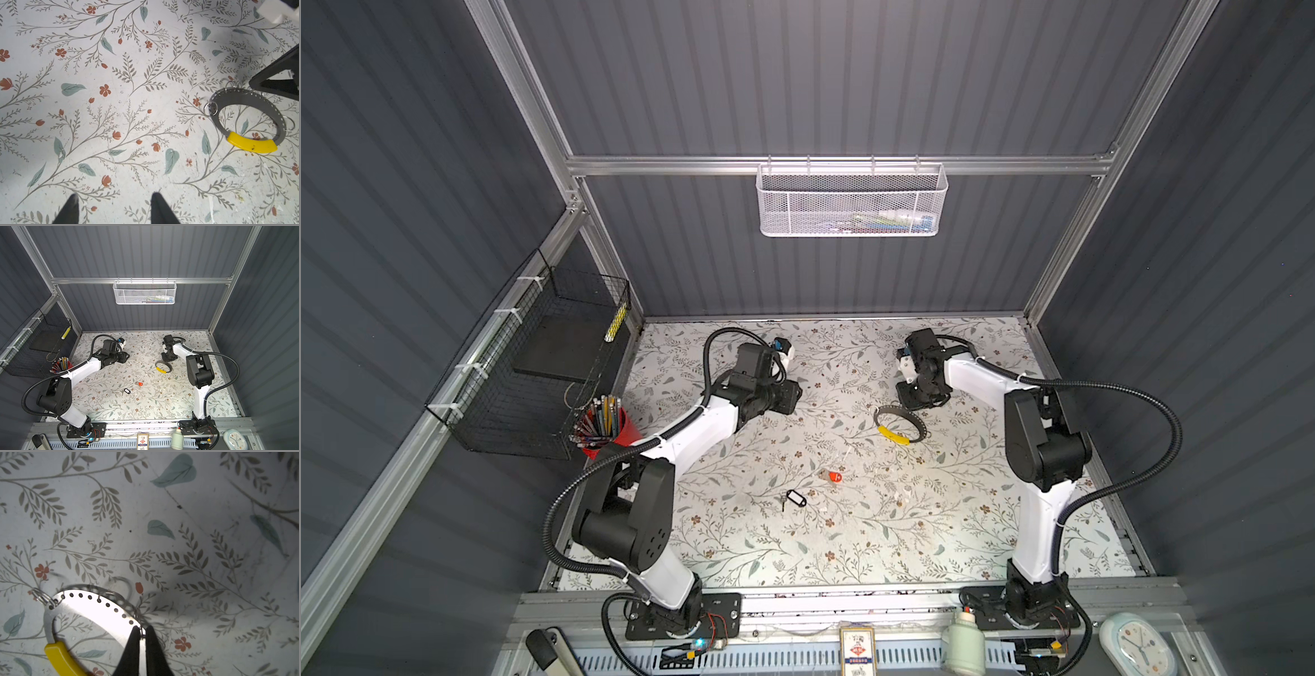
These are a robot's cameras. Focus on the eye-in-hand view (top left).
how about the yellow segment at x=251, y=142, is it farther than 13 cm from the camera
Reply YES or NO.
YES.
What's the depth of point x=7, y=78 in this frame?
19.1 cm.
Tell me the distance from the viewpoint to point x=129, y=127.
23.8 cm.
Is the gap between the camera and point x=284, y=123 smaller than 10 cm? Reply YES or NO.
NO.
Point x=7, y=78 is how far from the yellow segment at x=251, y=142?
35.5 cm.
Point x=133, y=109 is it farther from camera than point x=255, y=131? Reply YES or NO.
NO.
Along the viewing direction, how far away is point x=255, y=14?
40.8 cm.
